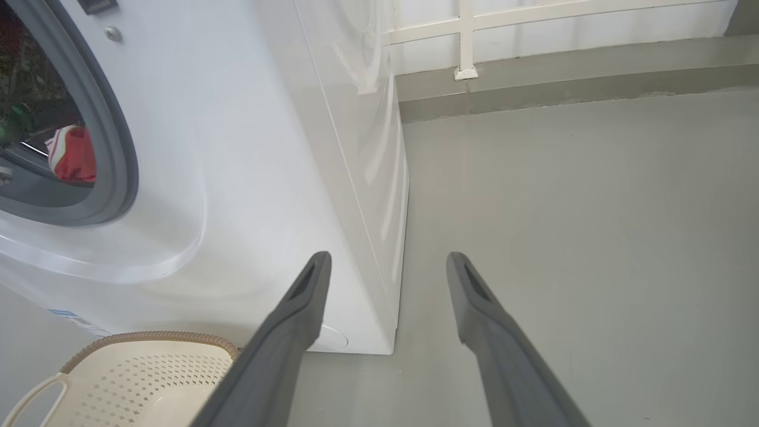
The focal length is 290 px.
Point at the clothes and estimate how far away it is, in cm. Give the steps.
Pixel: (74, 158)
Edges: (67, 126), (74, 182)
Span in the image = sqrt((74 - 67)^2 + (182 - 126)^2) = 56 px
Actual span: about 6.2 cm
Depth = focal length * actual span / span in the image = 290 * 6.2 / 56 = 32.1 cm
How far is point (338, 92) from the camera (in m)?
0.220
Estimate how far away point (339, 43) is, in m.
0.225
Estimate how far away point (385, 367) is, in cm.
41.0
